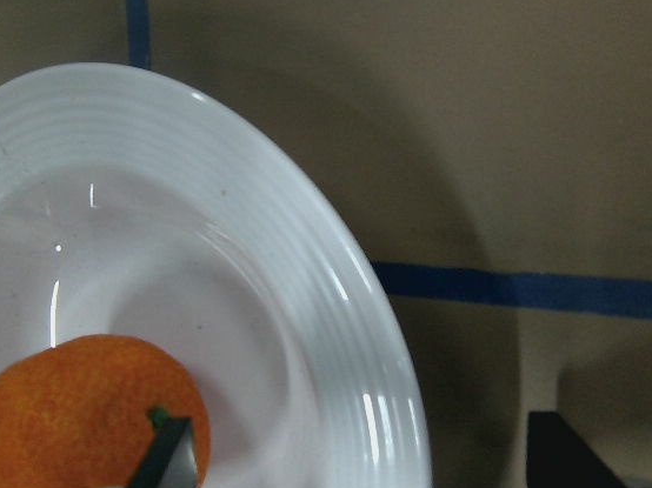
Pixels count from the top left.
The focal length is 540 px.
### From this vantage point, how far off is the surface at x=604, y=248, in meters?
0.137 meters

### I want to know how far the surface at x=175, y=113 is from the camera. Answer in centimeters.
14.9 centimeters

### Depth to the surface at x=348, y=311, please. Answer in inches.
5.4 inches

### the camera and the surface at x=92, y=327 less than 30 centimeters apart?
Yes

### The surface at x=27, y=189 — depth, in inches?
7.5 inches

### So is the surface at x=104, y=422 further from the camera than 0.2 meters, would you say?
No

